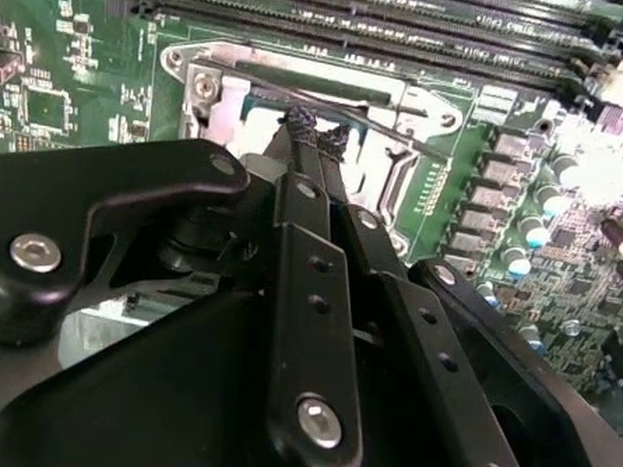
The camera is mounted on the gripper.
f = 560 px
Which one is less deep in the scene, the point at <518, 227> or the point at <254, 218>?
That's the point at <254, 218>.
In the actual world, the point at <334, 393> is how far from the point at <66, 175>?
Somewhere around 0.052 metres.
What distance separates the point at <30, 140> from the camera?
Estimated at 0.199 metres.
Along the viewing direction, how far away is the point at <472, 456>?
Around 0.071 metres.
